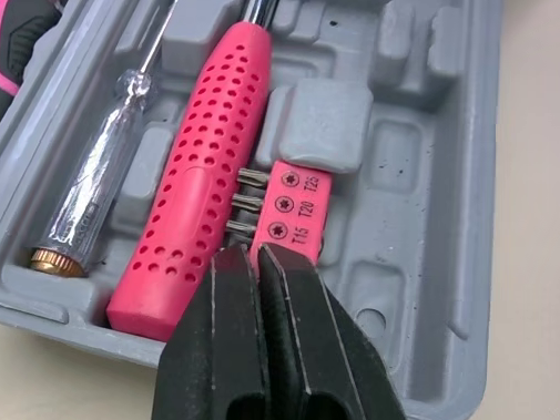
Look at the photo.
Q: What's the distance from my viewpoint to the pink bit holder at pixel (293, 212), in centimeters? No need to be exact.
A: 11
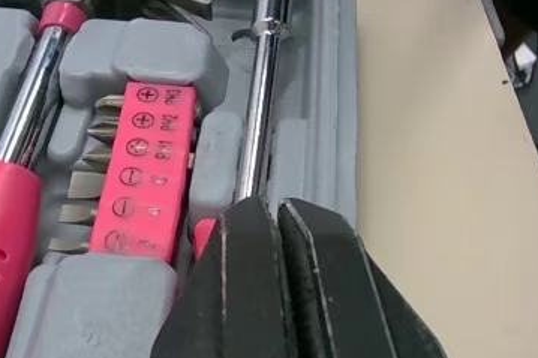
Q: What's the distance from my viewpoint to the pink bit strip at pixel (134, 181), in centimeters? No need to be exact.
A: 12
